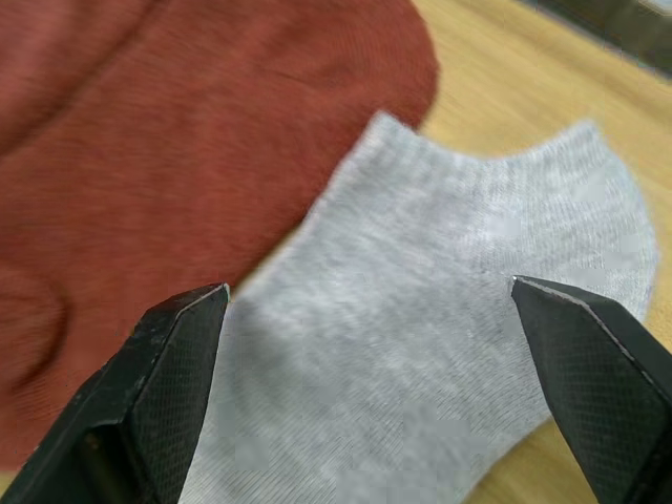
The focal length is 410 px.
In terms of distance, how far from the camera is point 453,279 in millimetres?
115

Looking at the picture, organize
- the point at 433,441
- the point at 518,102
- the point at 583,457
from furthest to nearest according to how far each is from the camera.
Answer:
the point at 518,102 → the point at 433,441 → the point at 583,457

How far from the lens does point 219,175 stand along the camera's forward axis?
0.432ft

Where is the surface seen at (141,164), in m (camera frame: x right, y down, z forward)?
(-0.066, -0.029, 0.137)

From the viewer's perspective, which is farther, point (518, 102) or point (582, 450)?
point (518, 102)

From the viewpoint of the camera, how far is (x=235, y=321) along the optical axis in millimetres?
113

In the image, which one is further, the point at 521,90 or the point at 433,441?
the point at 521,90

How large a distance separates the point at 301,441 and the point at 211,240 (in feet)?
0.206

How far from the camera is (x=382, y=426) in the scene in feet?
0.352

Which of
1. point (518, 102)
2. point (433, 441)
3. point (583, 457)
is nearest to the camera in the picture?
point (583, 457)

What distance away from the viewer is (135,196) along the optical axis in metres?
0.134

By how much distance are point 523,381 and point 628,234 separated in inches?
2.12

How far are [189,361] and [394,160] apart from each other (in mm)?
81

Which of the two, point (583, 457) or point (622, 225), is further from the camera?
point (622, 225)

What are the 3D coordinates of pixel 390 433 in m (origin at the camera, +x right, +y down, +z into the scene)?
(0.014, 0.048, 0.107)

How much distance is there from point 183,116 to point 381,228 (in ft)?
0.267

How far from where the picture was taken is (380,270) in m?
0.117

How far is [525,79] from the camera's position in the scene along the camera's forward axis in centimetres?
14.8

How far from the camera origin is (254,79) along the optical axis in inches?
5.64

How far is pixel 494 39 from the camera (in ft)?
0.505

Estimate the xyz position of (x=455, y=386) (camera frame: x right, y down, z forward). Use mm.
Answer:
(32, 36, 109)

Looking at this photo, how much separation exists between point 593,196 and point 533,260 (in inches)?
1.16

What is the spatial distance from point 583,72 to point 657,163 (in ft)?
0.140
